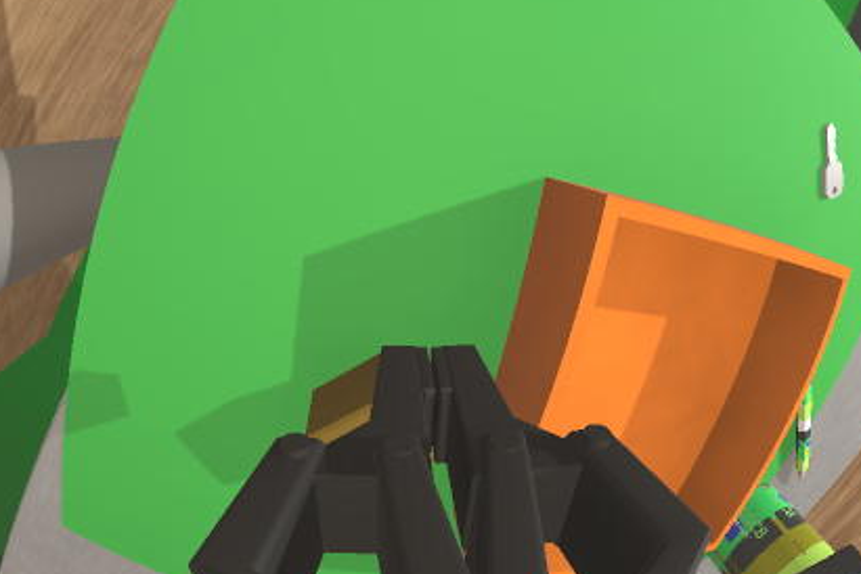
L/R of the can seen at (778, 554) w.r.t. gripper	right
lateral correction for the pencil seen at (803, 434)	right: 26 centimeters
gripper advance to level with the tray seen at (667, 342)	6 centimeters
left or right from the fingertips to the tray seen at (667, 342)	right
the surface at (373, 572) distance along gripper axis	6 centimeters
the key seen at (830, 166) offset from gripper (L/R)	right: 22 centimeters
